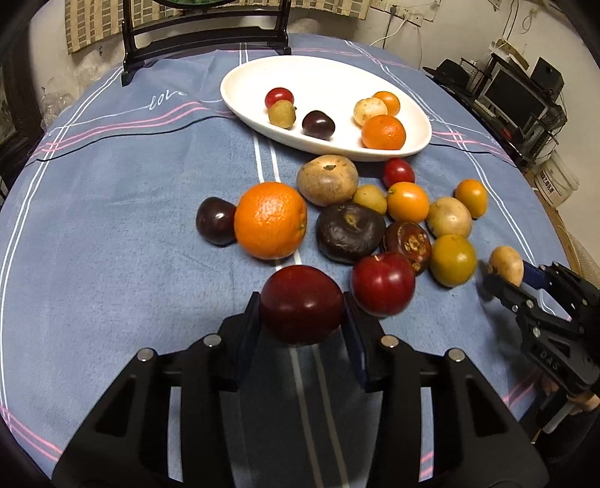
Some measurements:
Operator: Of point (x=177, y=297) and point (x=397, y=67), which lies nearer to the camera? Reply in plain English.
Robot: Out of point (x=177, y=297) and point (x=397, y=67), closest to the camera is point (x=177, y=297).
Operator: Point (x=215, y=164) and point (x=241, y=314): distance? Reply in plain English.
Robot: Point (x=241, y=314) lies at a distance from point (x=215, y=164) of about 13.8 centimeters.
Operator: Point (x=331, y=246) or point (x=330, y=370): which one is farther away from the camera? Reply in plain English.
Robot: Of point (x=331, y=246) and point (x=330, y=370), the more distant from the viewpoint is point (x=331, y=246).
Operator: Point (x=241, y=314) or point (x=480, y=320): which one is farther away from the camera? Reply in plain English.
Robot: Of point (x=241, y=314) and point (x=480, y=320), the one sitting further away is point (x=480, y=320).
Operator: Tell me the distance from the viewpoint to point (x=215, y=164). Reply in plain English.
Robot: The z-distance from the camera to point (x=215, y=164) is 18.0 centimeters.
